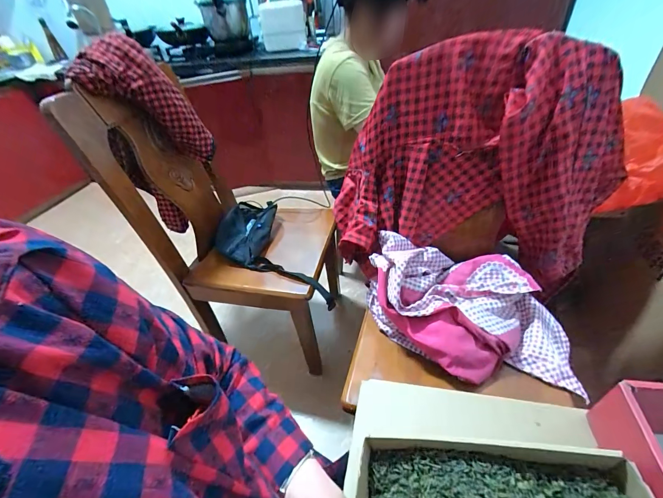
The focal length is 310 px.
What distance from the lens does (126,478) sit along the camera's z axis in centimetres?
17.1

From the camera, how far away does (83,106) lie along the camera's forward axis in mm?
694

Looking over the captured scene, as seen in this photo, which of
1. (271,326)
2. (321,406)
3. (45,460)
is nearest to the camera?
(45,460)

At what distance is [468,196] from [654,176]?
474mm

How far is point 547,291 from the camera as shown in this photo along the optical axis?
888 millimetres

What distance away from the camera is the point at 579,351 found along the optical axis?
112.8cm

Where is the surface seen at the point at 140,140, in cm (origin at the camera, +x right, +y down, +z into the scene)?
(-50.7, -28.7, 81.2)

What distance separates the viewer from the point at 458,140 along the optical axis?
638mm

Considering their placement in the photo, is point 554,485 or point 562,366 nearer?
point 554,485

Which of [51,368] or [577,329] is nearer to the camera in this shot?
[51,368]

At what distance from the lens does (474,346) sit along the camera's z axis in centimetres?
59.5

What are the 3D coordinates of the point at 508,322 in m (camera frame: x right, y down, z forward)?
(0.371, 0.153, 0.640)

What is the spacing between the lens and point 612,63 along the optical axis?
52.9cm

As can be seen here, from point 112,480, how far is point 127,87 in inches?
33.25

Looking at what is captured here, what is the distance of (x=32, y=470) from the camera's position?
14.5cm

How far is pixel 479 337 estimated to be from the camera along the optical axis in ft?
1.962

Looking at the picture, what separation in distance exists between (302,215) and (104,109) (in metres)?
0.655

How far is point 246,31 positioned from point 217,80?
51.7 centimetres

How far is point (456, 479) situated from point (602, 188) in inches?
25.66

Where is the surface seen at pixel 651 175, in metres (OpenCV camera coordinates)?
(0.773, -0.177, 0.738)

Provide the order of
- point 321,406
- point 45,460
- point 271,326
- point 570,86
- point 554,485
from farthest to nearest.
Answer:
point 271,326
point 321,406
point 570,86
point 554,485
point 45,460

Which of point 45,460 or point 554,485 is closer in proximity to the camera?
point 45,460

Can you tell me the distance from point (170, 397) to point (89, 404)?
0.070 m
